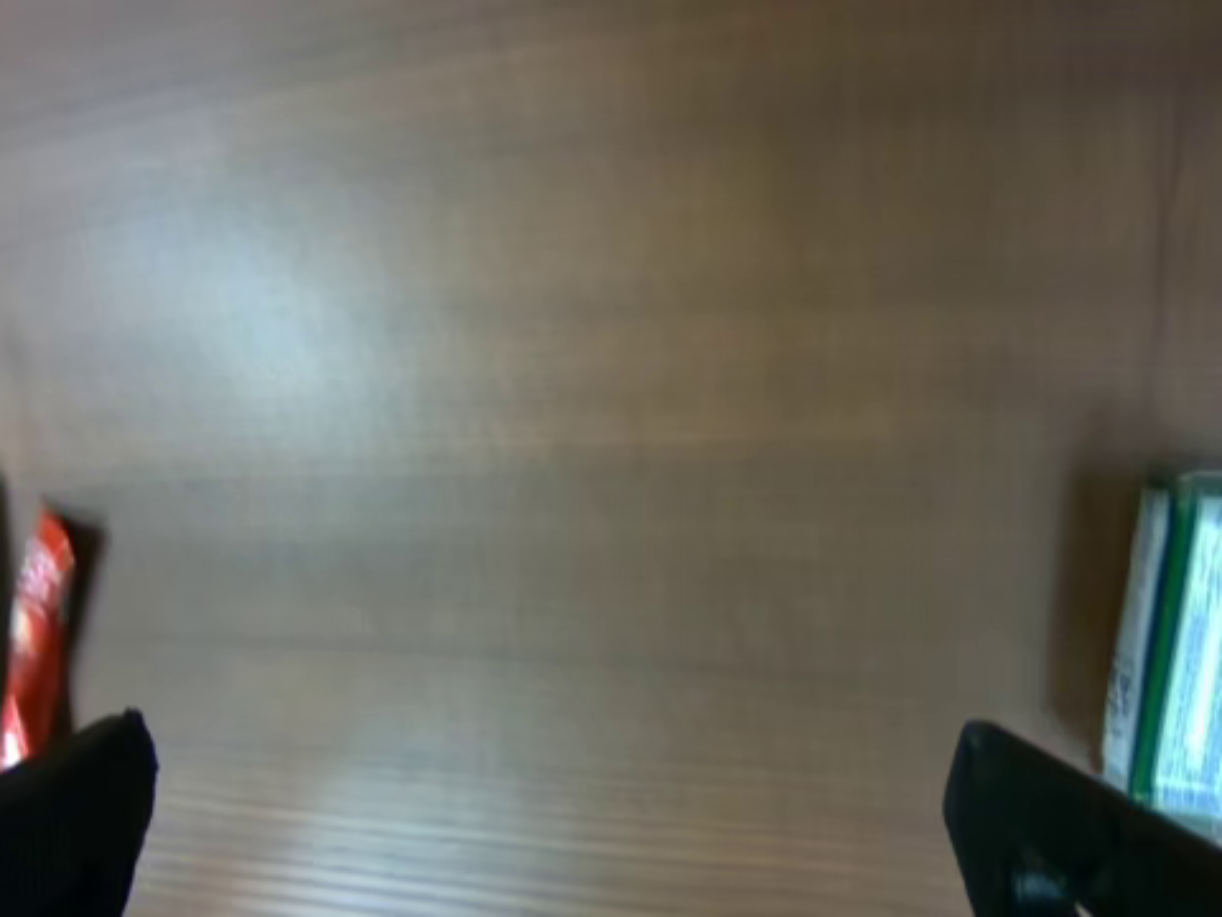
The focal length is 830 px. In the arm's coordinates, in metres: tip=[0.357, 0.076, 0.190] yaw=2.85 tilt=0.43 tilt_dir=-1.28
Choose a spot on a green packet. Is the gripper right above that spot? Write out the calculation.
Green packet: at (1215, 526)
Going straight down, the gripper lands at: (693, 517)
Error right in the image ≈ 0.139 m
Error up in the image ≈ 0.008 m
Image right, in the arm's axes = (cos(yaw), sin(yaw)) = (cos(2.85), sin(2.85)) = (-0.958, 0.287)
Image up, in the arm's axes = (-sin(yaw), cos(yaw)) = (-0.287, -0.958)
Move = error right * image right + error up * image up = 0.139 * (-0.958, 0.287) + 0.008 * (-0.287, -0.958) = (-0.135, 0.032) m
New position = tip + move = (0.357, 0.076) + (-0.135, 0.032) = (0.222, 0.108) m
Length of the move = sqrt((-0.135)^2 + 0.032^2) = 0.139 m
Lined up (within 0.02 m)? 0.139 >= 0.02, so no
